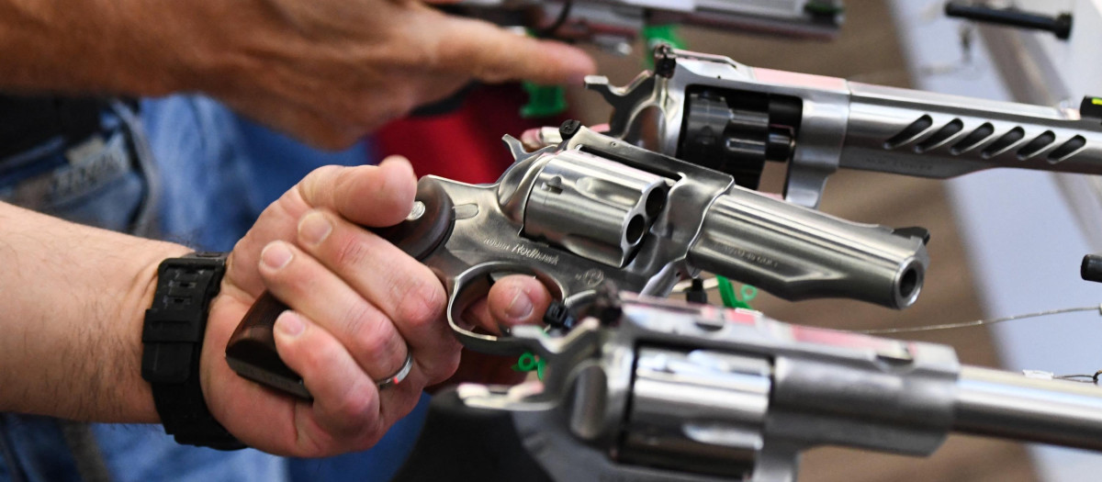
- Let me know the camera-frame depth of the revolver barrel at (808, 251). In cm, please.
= 46.0
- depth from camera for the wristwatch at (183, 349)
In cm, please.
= 52.8
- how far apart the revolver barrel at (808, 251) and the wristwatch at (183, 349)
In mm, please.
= 263
